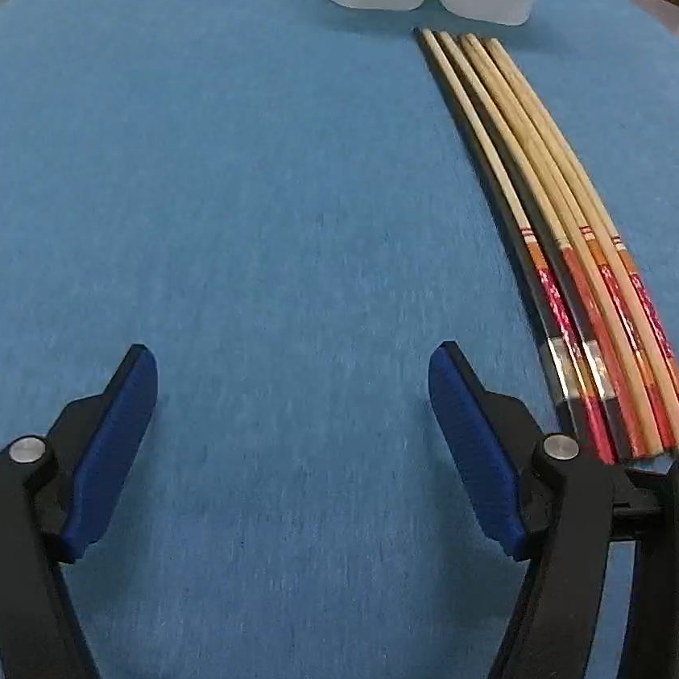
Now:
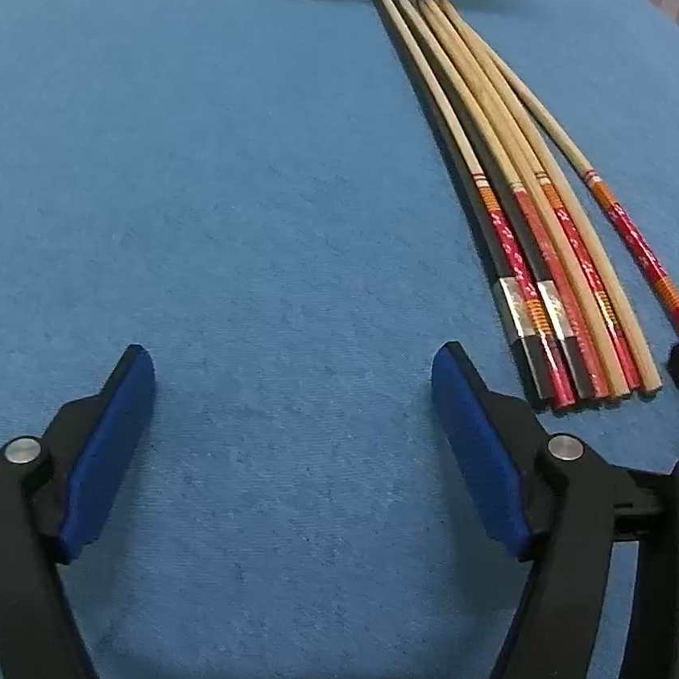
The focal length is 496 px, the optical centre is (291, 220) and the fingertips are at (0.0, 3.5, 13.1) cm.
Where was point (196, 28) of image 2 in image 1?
[235, 54]
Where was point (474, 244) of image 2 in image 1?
[521, 301]
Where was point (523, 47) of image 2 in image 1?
[558, 87]
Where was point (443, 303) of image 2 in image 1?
[482, 358]
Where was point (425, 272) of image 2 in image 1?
[464, 327]
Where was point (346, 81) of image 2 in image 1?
[392, 121]
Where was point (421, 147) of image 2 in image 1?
[466, 196]
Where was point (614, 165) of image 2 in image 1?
[644, 210]
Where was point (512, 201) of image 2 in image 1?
[558, 257]
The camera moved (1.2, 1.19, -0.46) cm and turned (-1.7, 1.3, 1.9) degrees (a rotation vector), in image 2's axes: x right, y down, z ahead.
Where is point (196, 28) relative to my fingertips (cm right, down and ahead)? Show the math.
In image 1: (235, 54)
Lens distortion: too large to triangulate
Estimated depth ≈ 24.1 cm
Right of the camera ≈ -5.0 cm
Down from the camera ≈ -10.0 cm
From the fingertips = (right, down, depth) - fingertips = (-5.0, -10.0, 24.1) - (0.0, 3.5, 13.1) = (-5.0, -13.5, 11.0) cm
Would closing now pinch that exact spot? no
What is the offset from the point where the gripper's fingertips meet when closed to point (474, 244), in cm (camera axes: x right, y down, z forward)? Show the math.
In image 1: (521, 301)
Lens distortion: too large to triangulate
Estimated depth ≈ 15.5 cm
Right of the camera ≈ 6.0 cm
Down from the camera ≈ 0.8 cm
From the fingertips = (right, down, depth) - fingertips = (6.0, 0.8, 15.5) - (0.0, 3.5, 13.1) = (6.0, -2.7, 2.4) cm
Would closing now pinch that exact spot? no
